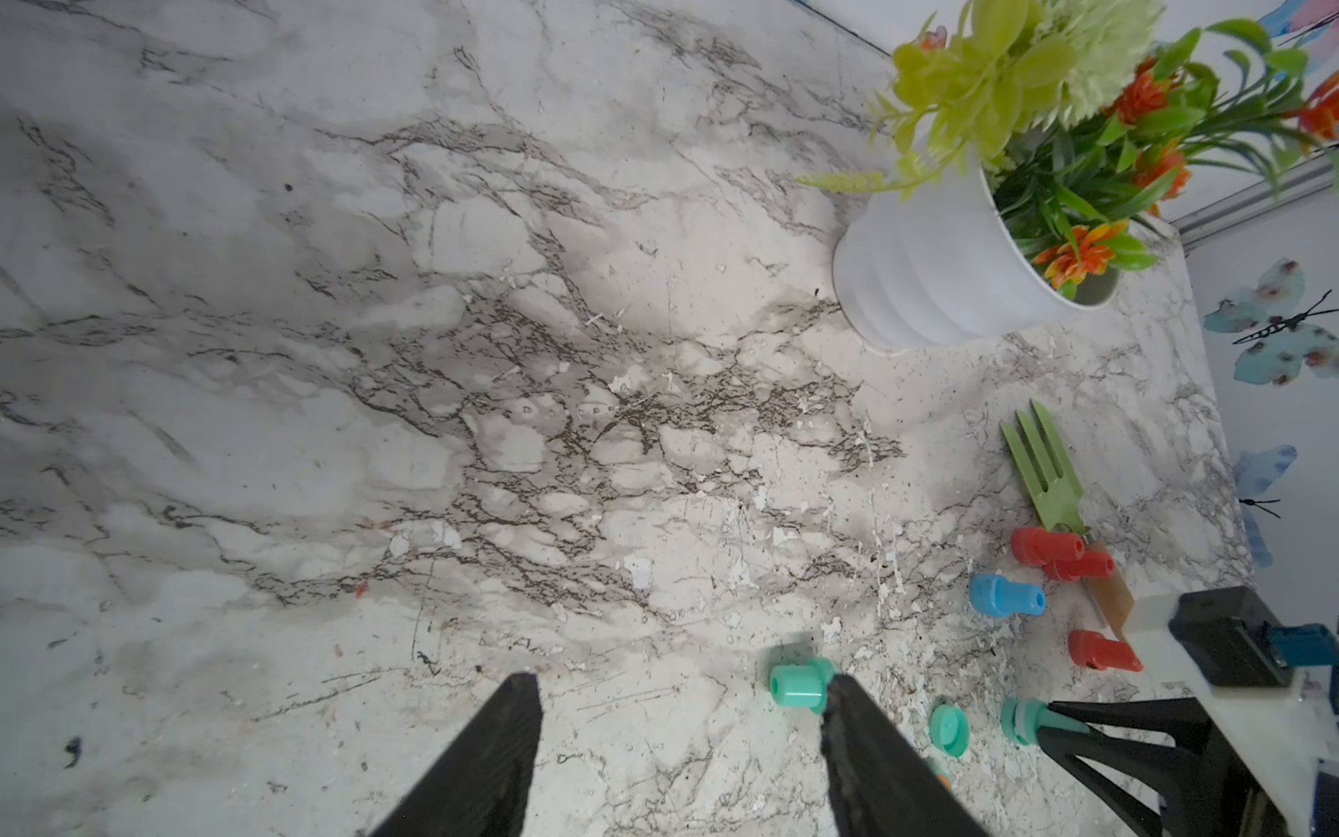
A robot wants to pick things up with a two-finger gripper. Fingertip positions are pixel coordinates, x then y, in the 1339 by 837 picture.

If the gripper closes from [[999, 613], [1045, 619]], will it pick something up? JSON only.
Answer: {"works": false, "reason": "misses"}

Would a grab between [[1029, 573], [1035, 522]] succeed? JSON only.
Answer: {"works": true}

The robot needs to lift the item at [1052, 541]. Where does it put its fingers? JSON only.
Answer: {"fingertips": [[1025, 511], [1040, 583]]}

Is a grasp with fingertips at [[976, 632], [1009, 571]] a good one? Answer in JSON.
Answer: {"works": true}

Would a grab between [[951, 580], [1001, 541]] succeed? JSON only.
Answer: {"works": false, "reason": "misses"}

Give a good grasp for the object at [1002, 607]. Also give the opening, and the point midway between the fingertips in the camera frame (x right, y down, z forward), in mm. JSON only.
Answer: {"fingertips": [[988, 557], [991, 633]], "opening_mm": 46, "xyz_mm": [216, 108, 324]}

